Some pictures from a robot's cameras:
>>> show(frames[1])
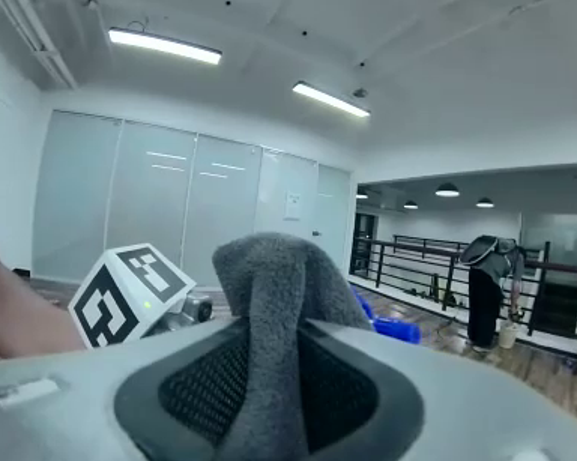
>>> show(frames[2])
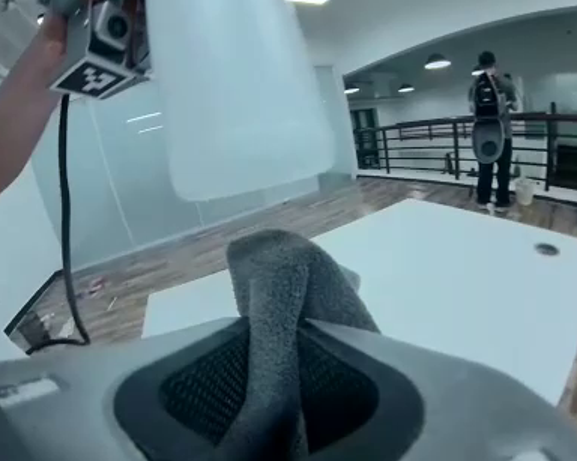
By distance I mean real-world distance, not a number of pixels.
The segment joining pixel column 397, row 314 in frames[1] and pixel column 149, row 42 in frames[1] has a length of 14.8 ft.
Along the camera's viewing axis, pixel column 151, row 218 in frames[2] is 9.7 ft out.
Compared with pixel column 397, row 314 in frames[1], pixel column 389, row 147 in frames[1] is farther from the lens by 2.5 ft.
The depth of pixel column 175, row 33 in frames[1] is 7.1 ft.
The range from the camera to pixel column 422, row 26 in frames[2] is 7.1 ft.
